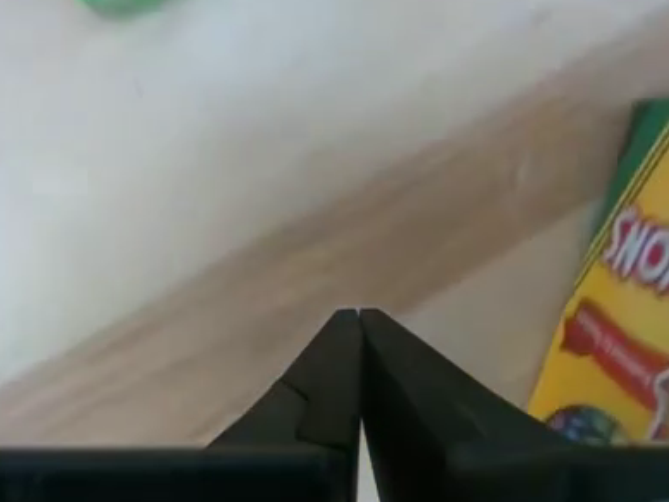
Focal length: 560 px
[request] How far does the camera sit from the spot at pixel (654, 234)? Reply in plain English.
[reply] I'd estimate 0.110 metres.
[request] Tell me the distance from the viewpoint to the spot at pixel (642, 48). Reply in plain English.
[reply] Its depth is about 0.121 metres.
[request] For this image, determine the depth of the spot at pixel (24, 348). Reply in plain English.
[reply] I'd say 0.121 metres.
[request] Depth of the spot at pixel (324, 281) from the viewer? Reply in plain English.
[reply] It's about 0.124 metres away.
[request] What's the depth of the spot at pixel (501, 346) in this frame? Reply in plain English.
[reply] The spot at pixel (501, 346) sits about 0.132 metres away.
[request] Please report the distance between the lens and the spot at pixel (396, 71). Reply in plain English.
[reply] The spot at pixel (396, 71) sits about 0.116 metres away.
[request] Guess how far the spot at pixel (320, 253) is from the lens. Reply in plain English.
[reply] About 0.123 metres from the camera.
